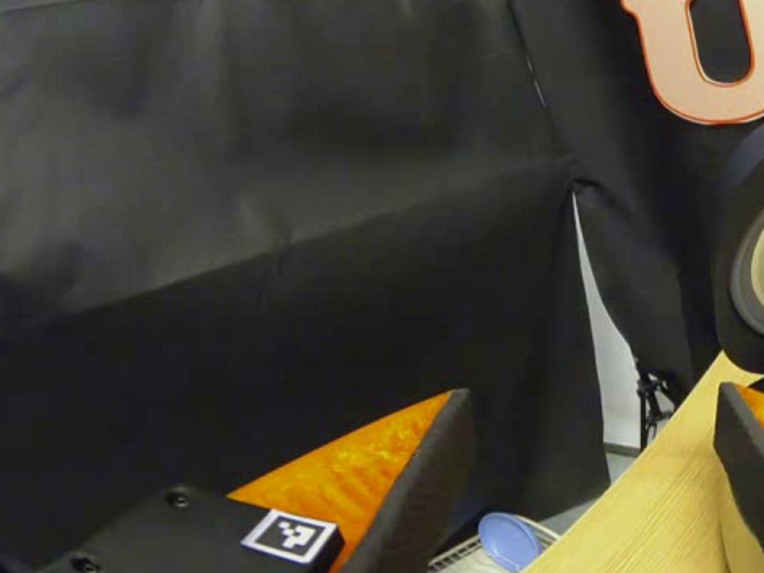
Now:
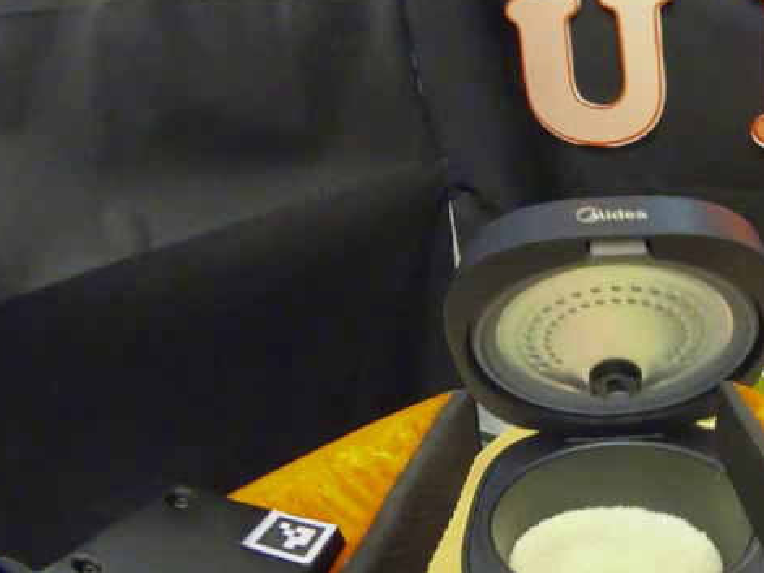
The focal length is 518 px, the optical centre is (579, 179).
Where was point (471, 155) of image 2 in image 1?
[593, 149]
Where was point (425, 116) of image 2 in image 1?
[545, 112]
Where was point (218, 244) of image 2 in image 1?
[358, 236]
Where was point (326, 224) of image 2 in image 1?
[465, 217]
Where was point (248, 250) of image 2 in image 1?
[390, 243]
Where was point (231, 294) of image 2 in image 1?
[372, 290]
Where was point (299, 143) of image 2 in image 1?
[432, 136]
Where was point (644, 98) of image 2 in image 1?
out of view
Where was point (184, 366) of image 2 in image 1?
[319, 369]
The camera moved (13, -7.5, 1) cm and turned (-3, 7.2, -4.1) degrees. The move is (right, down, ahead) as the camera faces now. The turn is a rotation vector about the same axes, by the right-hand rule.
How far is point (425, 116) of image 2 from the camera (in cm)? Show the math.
Match in image 1: (545, 112)
Lens distortion: too large to triangulate
Estimated depth ≈ 104.3 cm
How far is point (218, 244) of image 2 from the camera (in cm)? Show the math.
Match in image 1: (358, 236)
Lens distortion: too large to triangulate
Estimated depth ≈ 60.3 cm
